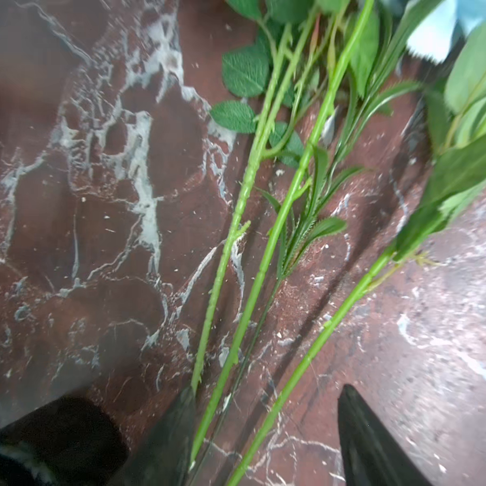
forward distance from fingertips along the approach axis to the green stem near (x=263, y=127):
0.118 m
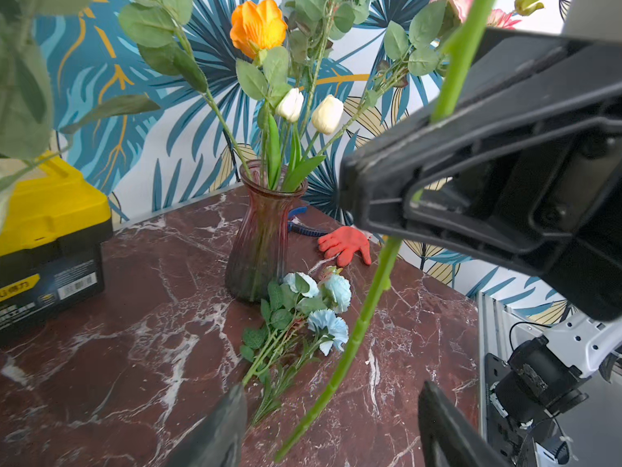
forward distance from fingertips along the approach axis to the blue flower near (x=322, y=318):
0.272 m
